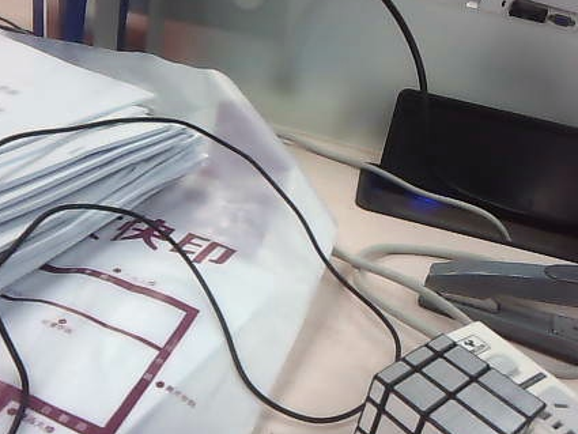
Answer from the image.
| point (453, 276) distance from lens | 416 mm. |
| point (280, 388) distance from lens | 332 mm. |
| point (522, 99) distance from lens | 633 mm. |
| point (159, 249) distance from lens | 369 mm. |
